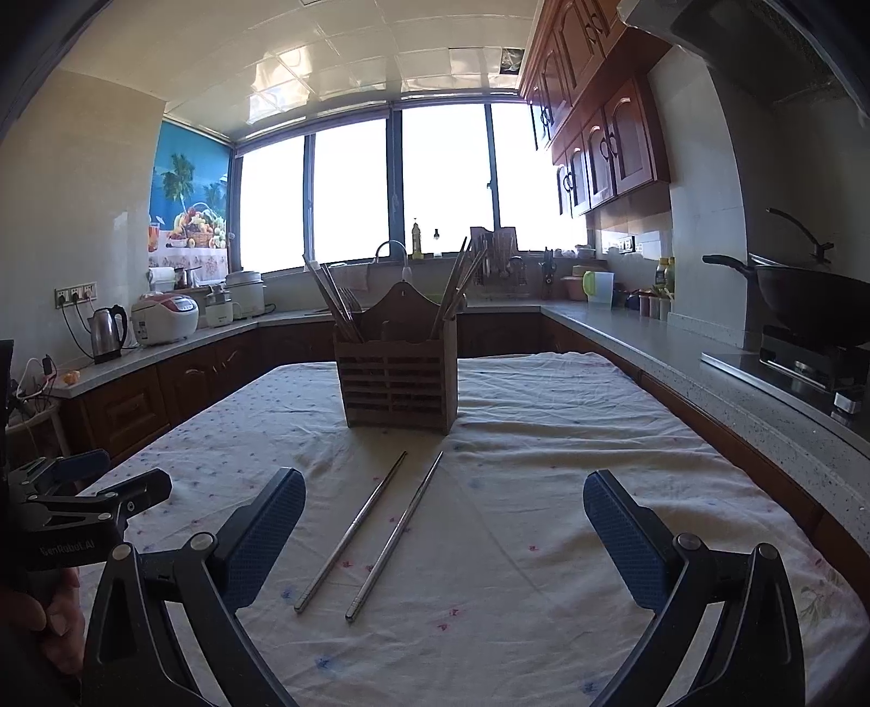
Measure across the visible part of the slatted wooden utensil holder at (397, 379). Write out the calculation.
Actual span ≈ 19.1 cm
Opposite edges: (395, 284), (395, 427)
Apparent span = 427 - 284 = 143 px
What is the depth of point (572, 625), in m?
0.144
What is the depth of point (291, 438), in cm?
40.2
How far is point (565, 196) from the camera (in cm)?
166.6
